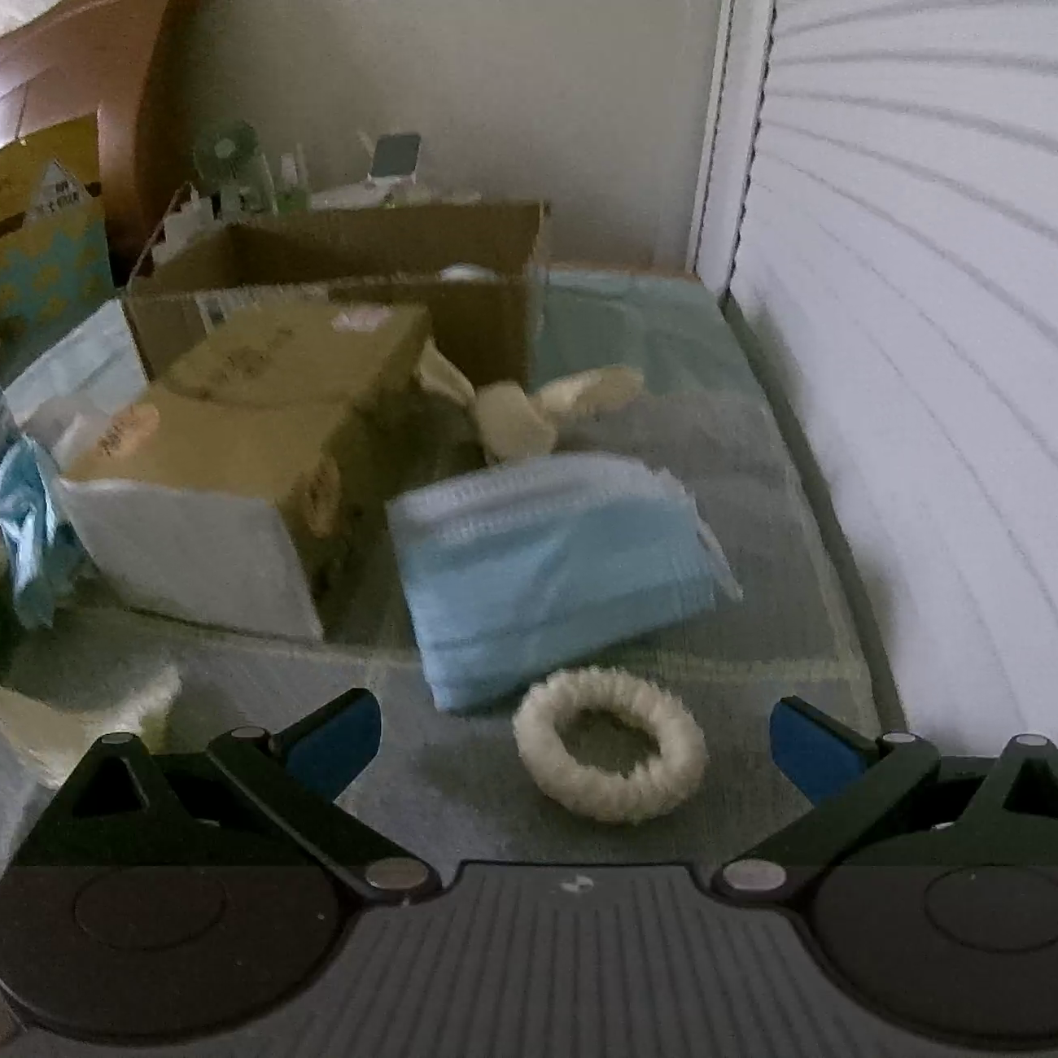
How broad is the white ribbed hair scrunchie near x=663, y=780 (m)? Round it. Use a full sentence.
Measured across, the white ribbed hair scrunchie near x=663, y=780 comes to 0.05 m.
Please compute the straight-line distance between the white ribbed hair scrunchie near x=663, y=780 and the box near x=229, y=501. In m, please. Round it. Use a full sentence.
A straight line from the white ribbed hair scrunchie near x=663, y=780 to the box near x=229, y=501 would be 0.13 m long.
